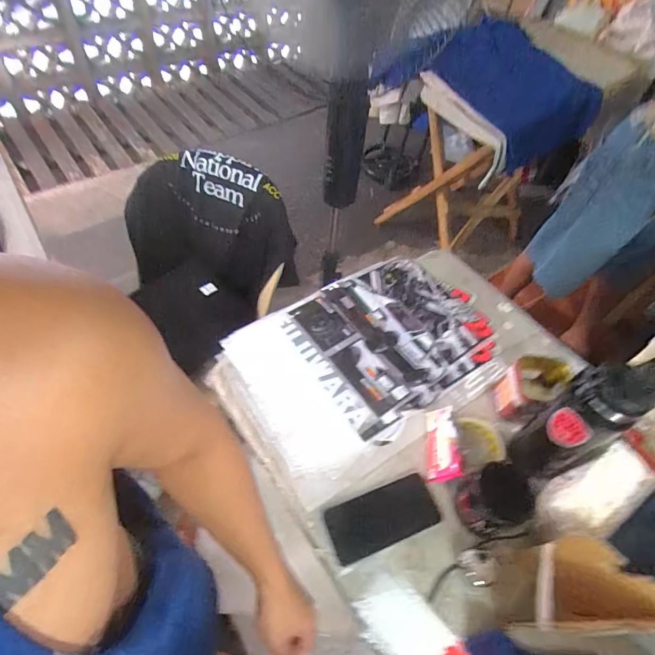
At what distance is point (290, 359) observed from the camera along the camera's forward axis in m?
0.755

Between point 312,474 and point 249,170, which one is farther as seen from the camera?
point 249,170

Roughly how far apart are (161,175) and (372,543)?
0.966 m

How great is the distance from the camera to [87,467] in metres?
0.197

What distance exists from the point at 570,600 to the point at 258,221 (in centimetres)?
93.1

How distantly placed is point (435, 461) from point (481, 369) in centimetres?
22.3

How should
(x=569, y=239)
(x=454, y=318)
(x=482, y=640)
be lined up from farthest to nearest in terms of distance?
(x=569, y=239) > (x=454, y=318) > (x=482, y=640)

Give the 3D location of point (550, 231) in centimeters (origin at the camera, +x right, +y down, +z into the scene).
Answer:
(74.1, -31.8, 136.4)

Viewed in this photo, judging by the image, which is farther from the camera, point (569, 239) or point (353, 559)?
point (569, 239)

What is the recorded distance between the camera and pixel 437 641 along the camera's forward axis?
521 millimetres

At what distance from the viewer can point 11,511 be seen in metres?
0.171

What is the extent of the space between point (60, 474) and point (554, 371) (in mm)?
718

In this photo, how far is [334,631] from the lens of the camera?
2.406ft

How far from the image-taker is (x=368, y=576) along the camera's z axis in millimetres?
556

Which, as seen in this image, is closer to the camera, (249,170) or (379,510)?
(379,510)

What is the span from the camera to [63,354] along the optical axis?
0.184 metres

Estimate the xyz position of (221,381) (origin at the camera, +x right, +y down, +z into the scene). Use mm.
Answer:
(-181, 92, 698)

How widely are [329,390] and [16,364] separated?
57.4 cm

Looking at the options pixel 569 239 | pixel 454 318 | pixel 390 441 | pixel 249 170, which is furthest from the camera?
pixel 569 239

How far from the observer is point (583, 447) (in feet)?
1.843

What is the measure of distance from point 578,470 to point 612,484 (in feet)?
0.170

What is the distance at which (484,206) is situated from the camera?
2.040 metres

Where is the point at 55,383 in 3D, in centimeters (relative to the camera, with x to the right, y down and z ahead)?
(-11.8, 2.4, 17.8)
